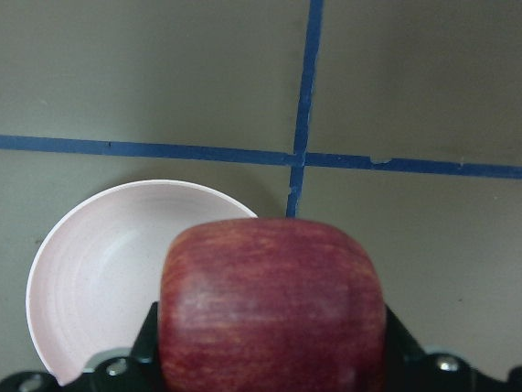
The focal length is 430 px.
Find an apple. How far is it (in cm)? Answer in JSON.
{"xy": [272, 309], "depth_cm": 11.6}
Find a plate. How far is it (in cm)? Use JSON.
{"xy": [94, 277], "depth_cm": 32.8}
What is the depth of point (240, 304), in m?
0.117
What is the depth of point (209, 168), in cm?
31.6
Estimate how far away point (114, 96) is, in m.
0.298
